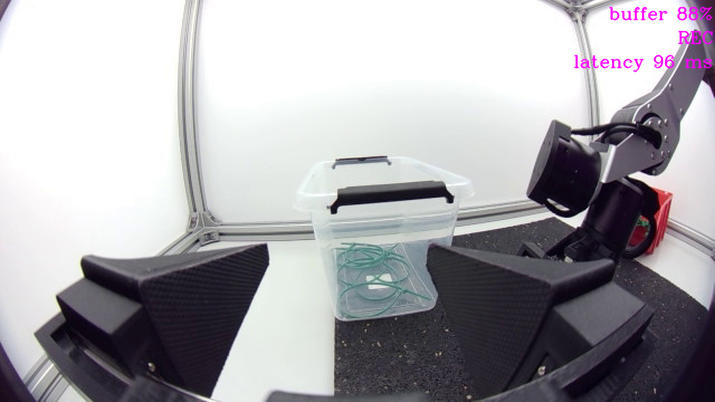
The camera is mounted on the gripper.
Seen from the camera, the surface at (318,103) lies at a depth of 23 inches.
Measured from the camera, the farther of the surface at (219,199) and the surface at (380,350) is the surface at (219,199).
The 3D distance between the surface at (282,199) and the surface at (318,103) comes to 10 inches.
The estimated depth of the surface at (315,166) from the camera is 18 inches.
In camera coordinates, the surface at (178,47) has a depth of 19 inches.
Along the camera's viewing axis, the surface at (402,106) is 23 inches out.
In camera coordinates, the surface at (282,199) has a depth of 25 inches.
